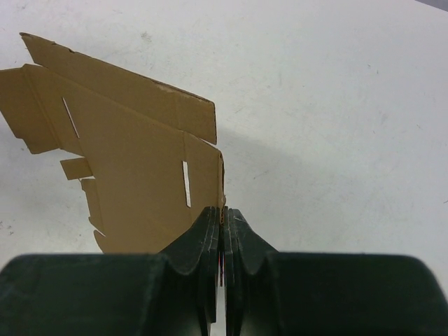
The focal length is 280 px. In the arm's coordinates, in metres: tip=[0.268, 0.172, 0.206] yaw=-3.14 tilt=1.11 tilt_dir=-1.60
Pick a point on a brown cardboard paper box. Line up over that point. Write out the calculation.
Brown cardboard paper box: at (138, 131)
Going straight down, the gripper lands at: (217, 201)
Error right in the image ~ -0.048 m
Error up in the image ~ 0.044 m
Image right, in the arm's axes = (cos(yaw), sin(yaw)) = (cos(-3.14), sin(-3.14)) = (-1.000, -0.002)
Image up, in the arm's axes = (-sin(yaw), cos(yaw)) = (0.002, -1.000)
Move = error right * image right + error up * image up = -0.048 * (-1.000, -0.002) + 0.044 * (0.002, -1.000) = (0.048, -0.044) m
New position = tip + move = (0.268, 0.172) + (0.048, -0.044) = (0.316, 0.128) m
Length of the move = sqrt(0.048**2 + (-0.044)**2) = 0.065 m
Lined up to begin with (within 0.02 m)? 0.065 >= 0.02, so no
